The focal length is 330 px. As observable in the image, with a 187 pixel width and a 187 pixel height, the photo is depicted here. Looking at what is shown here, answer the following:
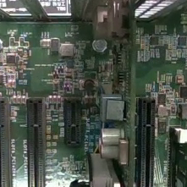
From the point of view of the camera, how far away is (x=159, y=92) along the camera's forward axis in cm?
19.1

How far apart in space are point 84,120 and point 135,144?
32mm

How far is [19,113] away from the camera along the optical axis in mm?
188

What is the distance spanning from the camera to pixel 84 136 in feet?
0.626

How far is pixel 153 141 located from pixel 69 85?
0.056 meters

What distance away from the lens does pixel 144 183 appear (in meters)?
0.190

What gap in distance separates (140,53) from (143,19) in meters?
0.019

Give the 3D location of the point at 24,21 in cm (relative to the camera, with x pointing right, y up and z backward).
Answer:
(-3.9, 4.0, -18.4)

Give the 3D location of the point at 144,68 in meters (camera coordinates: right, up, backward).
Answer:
(0.029, 0.014, -0.190)

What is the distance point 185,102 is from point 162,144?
0.028m

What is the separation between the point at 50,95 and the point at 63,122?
0.056 ft

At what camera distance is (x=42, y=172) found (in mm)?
191

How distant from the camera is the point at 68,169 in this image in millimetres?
192

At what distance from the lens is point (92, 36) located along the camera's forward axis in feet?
0.611

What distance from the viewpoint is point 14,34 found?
0.604ft

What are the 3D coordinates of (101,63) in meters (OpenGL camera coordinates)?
(0.004, 0.017, -0.188)

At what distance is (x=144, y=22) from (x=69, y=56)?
0.046 metres

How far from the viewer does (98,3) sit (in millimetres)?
130
